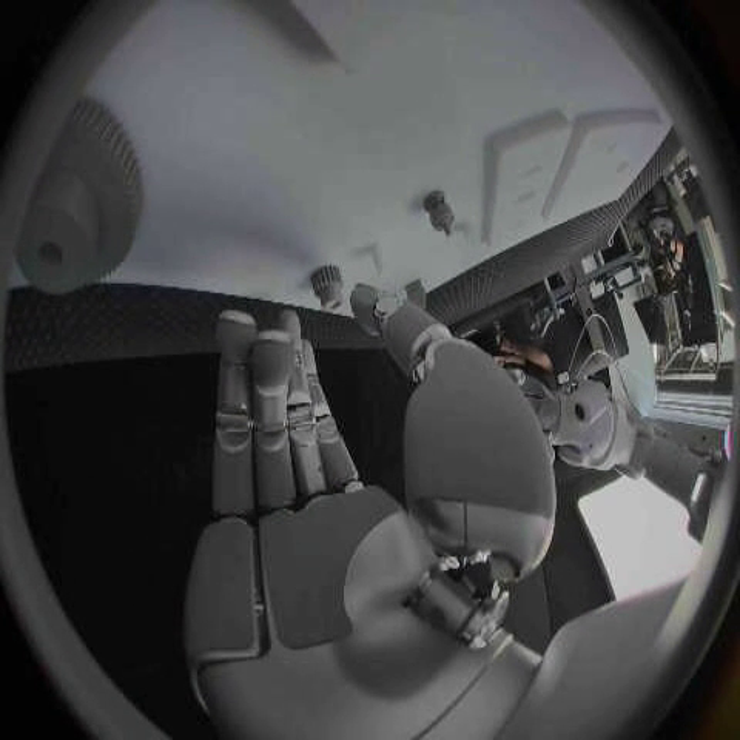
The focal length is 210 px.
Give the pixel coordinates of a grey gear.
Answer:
(70, 191)

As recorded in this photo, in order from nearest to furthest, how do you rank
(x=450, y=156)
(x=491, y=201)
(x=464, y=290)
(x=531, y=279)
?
(x=450, y=156)
(x=491, y=201)
(x=464, y=290)
(x=531, y=279)

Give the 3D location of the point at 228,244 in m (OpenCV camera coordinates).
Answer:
(-0.066, -0.049, 0.081)

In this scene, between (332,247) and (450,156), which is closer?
(450,156)

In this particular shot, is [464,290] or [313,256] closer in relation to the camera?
[313,256]

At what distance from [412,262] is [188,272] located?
16.5 centimetres

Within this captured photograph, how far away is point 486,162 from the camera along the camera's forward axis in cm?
8.1

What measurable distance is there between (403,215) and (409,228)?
0.052 feet

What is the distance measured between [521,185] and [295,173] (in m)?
0.136

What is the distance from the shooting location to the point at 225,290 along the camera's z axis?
0.109 metres

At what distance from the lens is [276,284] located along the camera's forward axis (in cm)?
12.9

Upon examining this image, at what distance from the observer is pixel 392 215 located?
0.108 metres

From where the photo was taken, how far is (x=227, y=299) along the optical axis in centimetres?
12.0

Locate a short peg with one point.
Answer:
(324,281)

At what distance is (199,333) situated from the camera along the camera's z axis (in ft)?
0.450

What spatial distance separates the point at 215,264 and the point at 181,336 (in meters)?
0.081

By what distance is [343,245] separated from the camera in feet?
0.396

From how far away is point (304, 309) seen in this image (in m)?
0.186

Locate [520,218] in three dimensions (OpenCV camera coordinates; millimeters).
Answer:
(133, -103, 129)
